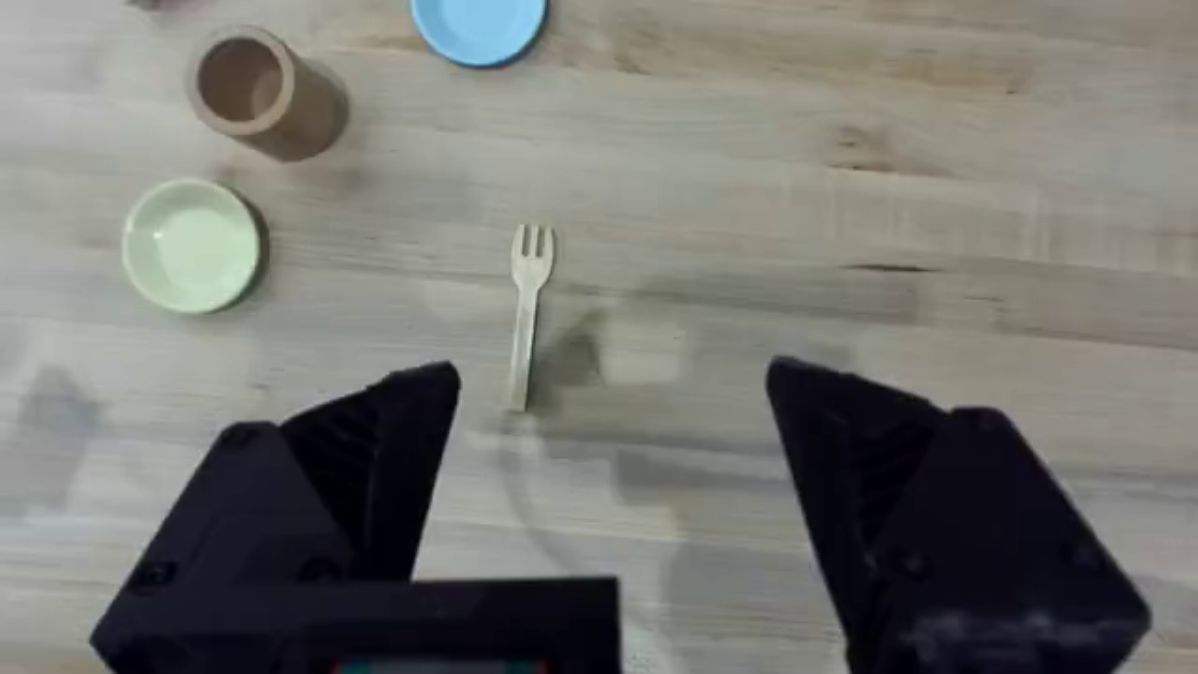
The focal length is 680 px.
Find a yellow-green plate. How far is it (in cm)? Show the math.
Position in the image: (189, 244)
Endpoints: (122, 245), (261, 245)
Apparent span = 261 - 122 = 139 px
Physical span ~ 8.2 cm
Depth = focal length * physical span / apparent span = 680 * 8.2 / 139 = 40.1 cm
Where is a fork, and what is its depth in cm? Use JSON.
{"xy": [534, 236], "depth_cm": 41.1}
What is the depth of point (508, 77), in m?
0.414
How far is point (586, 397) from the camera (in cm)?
41.4
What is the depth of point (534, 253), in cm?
41.0
